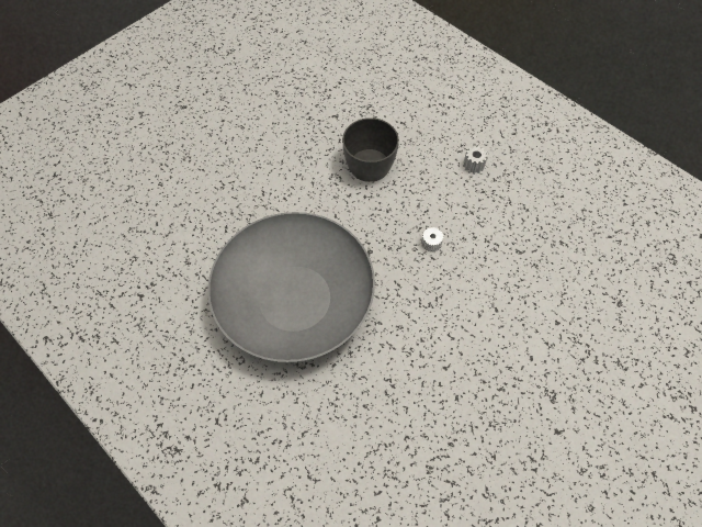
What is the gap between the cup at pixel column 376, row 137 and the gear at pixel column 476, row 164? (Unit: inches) 3.5
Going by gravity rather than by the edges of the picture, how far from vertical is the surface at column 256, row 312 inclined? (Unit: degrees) 65
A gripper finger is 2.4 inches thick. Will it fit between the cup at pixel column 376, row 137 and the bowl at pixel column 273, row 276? Yes
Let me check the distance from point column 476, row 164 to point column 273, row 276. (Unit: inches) 11.7
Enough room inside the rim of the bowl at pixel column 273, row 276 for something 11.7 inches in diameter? No
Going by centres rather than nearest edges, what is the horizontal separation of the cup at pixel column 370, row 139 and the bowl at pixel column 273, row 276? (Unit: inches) 8.5
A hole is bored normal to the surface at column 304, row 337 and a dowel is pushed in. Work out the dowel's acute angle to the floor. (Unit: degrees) 62
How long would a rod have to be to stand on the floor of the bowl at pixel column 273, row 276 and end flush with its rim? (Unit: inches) 1.6
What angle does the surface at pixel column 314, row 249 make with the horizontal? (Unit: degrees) 31
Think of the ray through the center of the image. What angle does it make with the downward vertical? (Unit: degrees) 28
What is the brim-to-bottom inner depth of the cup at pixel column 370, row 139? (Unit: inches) 2.0
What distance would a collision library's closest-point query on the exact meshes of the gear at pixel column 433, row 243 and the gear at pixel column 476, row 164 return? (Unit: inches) 4.3
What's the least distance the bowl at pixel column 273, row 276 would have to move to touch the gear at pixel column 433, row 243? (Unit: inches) 3.2
